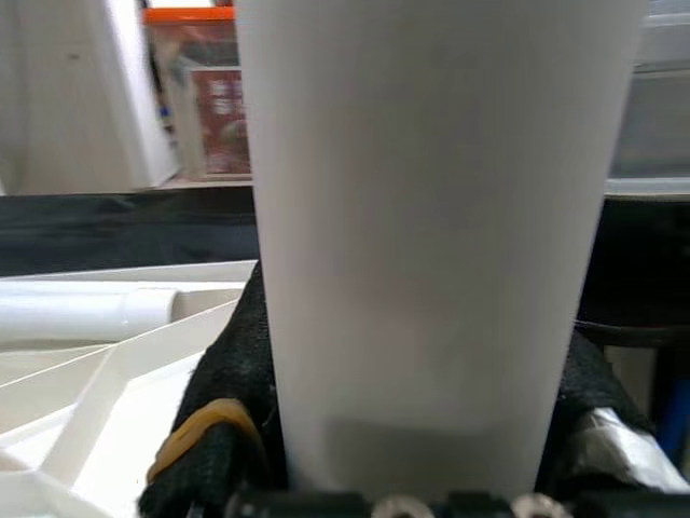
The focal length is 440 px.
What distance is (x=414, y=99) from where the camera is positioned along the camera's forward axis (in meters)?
0.047

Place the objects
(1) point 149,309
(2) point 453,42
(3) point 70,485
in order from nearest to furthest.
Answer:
(2) point 453,42 < (3) point 70,485 < (1) point 149,309

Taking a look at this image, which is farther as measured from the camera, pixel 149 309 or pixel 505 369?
pixel 149 309

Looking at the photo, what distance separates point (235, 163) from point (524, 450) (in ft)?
2.343

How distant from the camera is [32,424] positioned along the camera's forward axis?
249 millimetres

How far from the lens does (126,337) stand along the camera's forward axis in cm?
30.7

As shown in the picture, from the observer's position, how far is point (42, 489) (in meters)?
0.193

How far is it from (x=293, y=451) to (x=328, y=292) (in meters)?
0.024

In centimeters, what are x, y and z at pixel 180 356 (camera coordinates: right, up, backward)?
(-11.3, -7.0, -29.6)

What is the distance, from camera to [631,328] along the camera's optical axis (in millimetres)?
382

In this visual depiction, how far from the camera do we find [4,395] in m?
0.252

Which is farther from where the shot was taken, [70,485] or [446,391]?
[70,485]

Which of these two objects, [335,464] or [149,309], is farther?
[149,309]

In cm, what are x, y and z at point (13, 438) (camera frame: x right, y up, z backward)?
(-18.1, -10.1, -23.7)

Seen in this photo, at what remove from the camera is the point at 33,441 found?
235 millimetres

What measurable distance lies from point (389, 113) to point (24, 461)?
269 millimetres

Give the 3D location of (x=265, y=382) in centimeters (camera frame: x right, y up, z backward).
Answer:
(-1.2, -1.9, -6.2)

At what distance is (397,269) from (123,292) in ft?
1.053

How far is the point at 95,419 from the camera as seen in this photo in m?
0.241

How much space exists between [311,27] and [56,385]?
0.971ft

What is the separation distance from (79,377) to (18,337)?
7.9 centimetres

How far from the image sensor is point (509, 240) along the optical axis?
0.174 feet

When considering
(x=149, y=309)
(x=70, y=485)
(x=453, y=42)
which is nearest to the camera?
(x=453, y=42)
